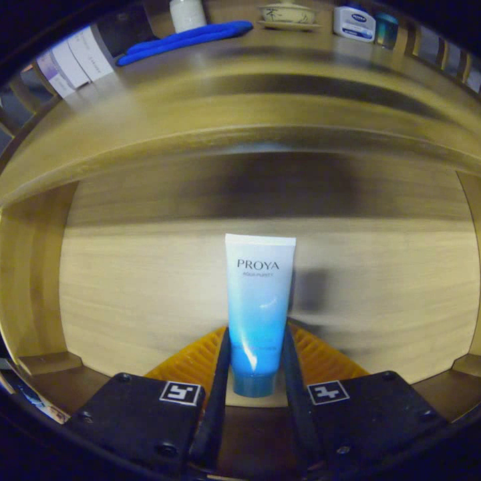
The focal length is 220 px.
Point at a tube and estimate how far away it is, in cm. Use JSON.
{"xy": [258, 300], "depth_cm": 11.4}
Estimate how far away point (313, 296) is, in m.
0.146
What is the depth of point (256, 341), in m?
0.113
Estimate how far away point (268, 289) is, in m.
0.113
